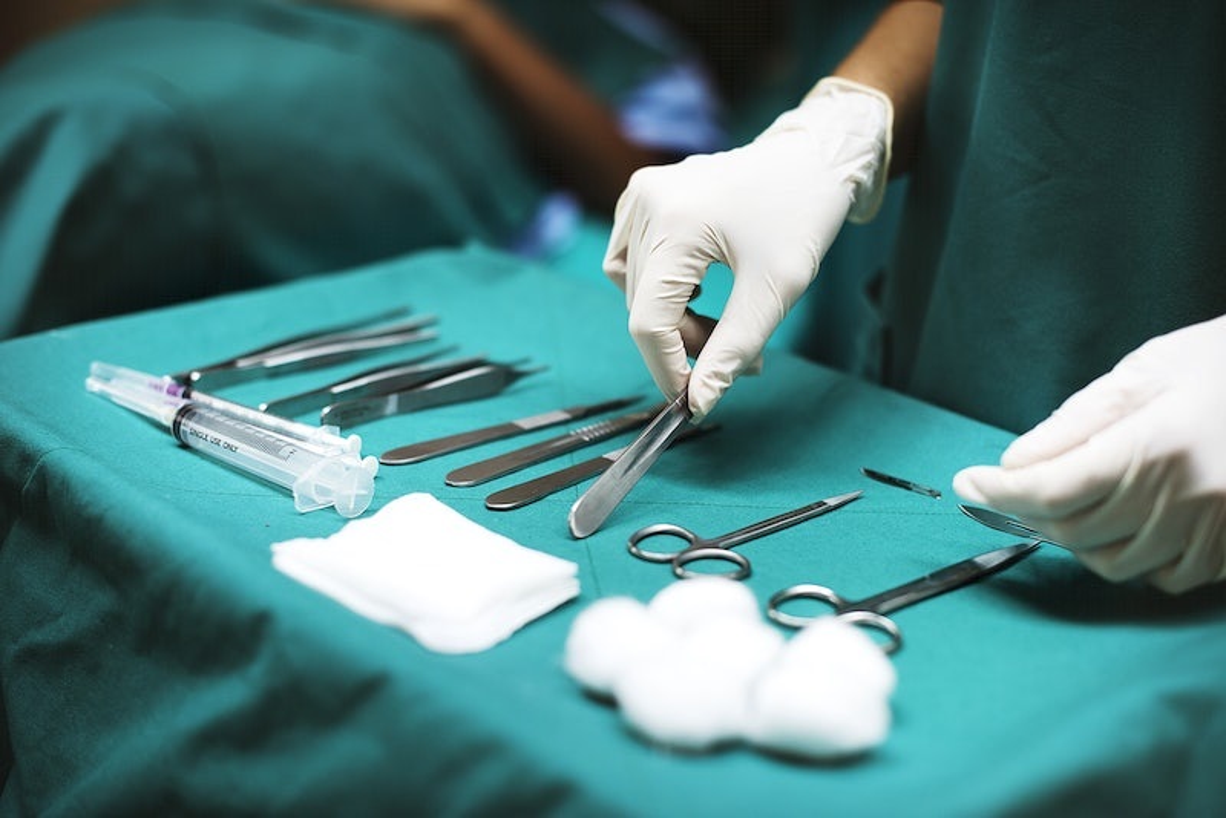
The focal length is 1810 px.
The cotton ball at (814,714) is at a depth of 61.7 cm.
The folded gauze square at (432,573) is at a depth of 71.3 cm.
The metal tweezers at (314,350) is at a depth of 99.7 cm.
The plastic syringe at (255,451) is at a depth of 83.3 cm.
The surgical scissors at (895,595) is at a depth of 73.1 cm.
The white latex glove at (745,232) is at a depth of 86.3 cm.
